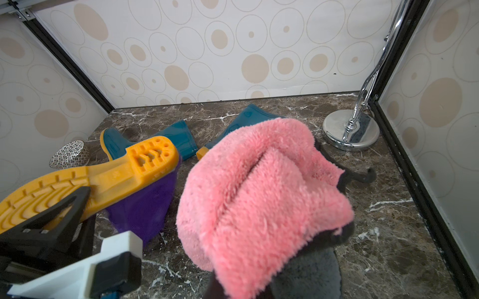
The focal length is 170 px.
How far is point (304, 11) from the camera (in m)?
0.486
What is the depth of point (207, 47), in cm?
60.1
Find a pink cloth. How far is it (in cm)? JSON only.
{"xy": [262, 197], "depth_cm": 6.4}
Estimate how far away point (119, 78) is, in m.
0.754
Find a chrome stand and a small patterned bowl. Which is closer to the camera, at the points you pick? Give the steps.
Chrome stand: at (350, 128), depth ≈ 47.7 cm
Small patterned bowl: at (72, 156), depth ≈ 58.0 cm
Depths: 47.7 < 58.0
Answer: chrome stand
